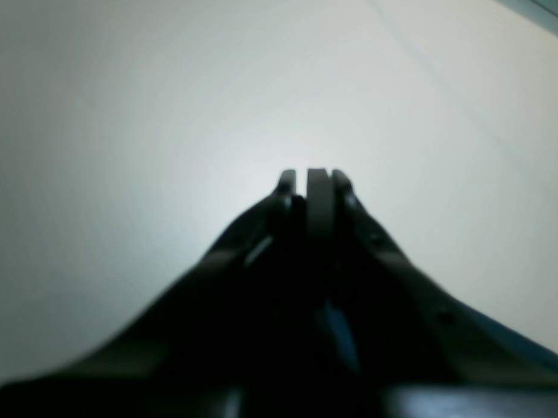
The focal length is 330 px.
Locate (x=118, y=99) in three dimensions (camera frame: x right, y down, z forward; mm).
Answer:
(-108, -75, 231)

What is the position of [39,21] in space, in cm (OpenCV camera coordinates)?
(-16.9, -13.3, 24.4)

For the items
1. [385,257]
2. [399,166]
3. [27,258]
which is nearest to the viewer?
[385,257]

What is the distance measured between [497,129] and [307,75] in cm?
18.9

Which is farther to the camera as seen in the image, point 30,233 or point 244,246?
point 30,233

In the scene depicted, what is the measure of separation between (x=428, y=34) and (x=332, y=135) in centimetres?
18.0

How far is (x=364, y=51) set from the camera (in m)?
0.297

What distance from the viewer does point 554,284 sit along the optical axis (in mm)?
245

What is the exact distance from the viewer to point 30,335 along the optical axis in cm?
17.2

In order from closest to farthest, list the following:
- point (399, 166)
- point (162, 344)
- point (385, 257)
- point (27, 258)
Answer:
point (162, 344) → point (385, 257) → point (27, 258) → point (399, 166)

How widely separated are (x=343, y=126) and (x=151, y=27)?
0.548ft

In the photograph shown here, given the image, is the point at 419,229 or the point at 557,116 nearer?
the point at 419,229

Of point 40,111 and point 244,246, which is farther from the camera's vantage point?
point 40,111

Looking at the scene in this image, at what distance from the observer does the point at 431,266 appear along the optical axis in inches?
9.07

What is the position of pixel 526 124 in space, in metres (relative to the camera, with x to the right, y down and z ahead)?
(0.248, -0.085, 0.305)

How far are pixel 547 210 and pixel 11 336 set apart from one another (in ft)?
1.285

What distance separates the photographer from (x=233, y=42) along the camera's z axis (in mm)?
271

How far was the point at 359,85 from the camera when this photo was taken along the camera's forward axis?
28.1 cm

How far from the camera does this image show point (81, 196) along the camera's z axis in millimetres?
201

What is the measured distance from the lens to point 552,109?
0.320 metres

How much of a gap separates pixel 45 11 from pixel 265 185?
0.670 ft

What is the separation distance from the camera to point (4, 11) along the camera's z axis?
0.791ft

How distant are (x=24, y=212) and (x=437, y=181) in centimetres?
28.1
